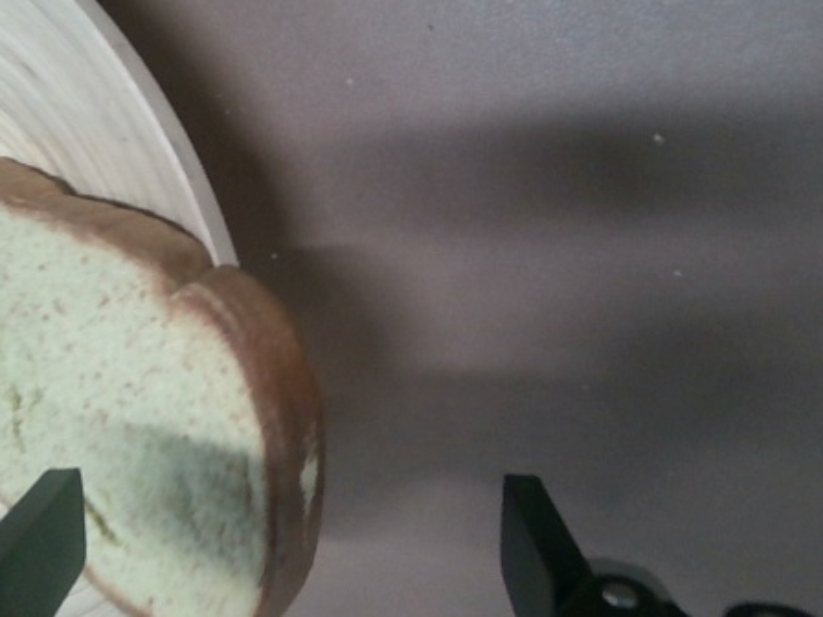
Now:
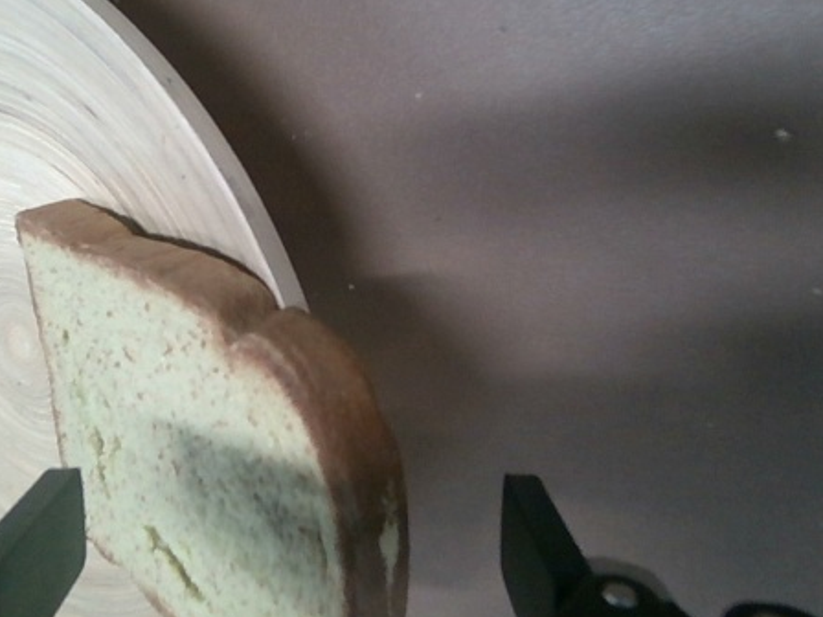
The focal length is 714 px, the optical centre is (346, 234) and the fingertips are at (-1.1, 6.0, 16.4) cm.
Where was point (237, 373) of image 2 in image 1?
[176, 321]
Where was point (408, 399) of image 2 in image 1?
[323, 362]
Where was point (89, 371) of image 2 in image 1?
[12, 326]
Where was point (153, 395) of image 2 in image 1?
[83, 346]
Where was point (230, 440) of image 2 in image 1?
[162, 385]
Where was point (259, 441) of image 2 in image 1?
[193, 385]
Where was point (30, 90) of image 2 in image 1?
out of view
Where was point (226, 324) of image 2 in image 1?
[168, 275]
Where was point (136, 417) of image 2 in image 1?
[62, 369]
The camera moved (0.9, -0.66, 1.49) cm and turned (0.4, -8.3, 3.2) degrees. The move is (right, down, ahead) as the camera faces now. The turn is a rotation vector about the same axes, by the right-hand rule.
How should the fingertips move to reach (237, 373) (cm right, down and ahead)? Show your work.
In image 1: (176, 321)
Lens distortion: small
Corrected for the turn = (176, 321) rotated by (-0.4, 8.3, -3.2) degrees = (287, 330)
Parallax in x = 287 − 237 = 50 px
Pixels from centre = 287 − 346 = -59 px
Depth = (focal length × move right − pixels from centre × move ahead) ÷ parallax = (714 × 0.9 − (-59) × 1.49) ÷ 50 = (642.6 − (-87.91)) ÷ 50 = 730.51 ÷ 50 = 14.6 cm
Right of the camera = (x − centre x) × depth ÷ focal length = (237 − 346) × 14.6 ÷ 714 = -2.2 cm
Down from the camera = (y − centre y) × depth ÷ focal length = (373 − 234) × 14.6 ÷ 714 = 2.8 cm
From the fingertips = (right, down, depth) − fingertips = (-2.2, 2.8, 14.6) − (-1.1, 6.0, 16.4) = (-1.1, -3.2, -1.8) cm
Between the fingers? no
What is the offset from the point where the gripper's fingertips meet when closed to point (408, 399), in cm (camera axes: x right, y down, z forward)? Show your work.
In image 1: (323, 362)
Lens distortion: small
Corrected for the turn = (323, 362) rotated by (-0.4, 8.3, -3.2) degrees = (434, 366)
Parallax in y = 366 − 399 = -33 px
Pixels from centre = 366 − 234 = 132 px
Depth = (focal length × move down − pixels from centre × move ahead) ÷ parallax = (714 × (-0.66) − 132 × 1.49) ÷ (-33) = (-471.24 − 196.68) ÷ (-33) = -667.92 ÷ (-33) = 20.2 cm
Right of the camera = (x − centre x) × depth ÷ focal length = (408 − 346) × 20.2 ÷ 714 = 1.8 cm
Down from the camera = (y − centre y) × depth ÷ focal length = (399 − 234) × 20.2 ÷ 714 = 4.7 cm
From the fingertips = (right, down, depth) − fingertips = (1.8, 4.7, 20.2) − (-1.1, 6.0, 16.4) = (2.9, -1.3, 3.8) cm
Between the fingers? no
